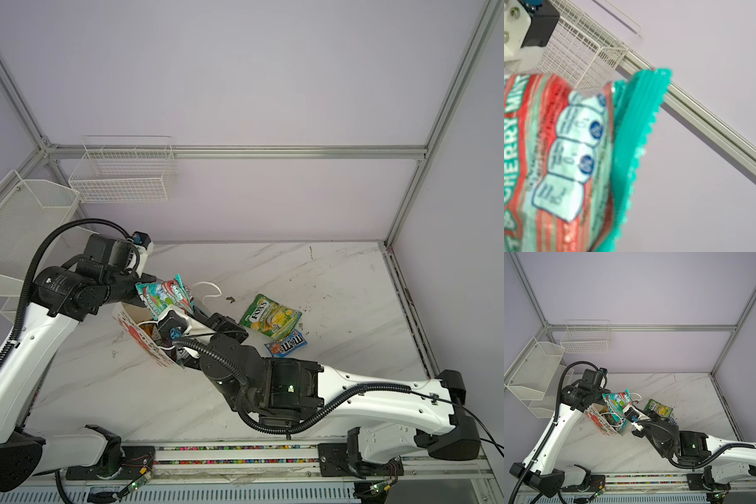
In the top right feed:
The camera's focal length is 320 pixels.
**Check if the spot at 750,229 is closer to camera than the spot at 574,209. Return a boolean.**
false

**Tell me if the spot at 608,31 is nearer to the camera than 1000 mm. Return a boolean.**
true

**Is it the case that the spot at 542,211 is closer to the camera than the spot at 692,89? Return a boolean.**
true

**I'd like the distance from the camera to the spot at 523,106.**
about 85 mm

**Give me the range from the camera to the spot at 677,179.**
about 685 mm

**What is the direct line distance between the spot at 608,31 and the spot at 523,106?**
about 598 mm

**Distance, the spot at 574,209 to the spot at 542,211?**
about 7 mm

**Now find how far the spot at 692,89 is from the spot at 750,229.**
about 253 mm

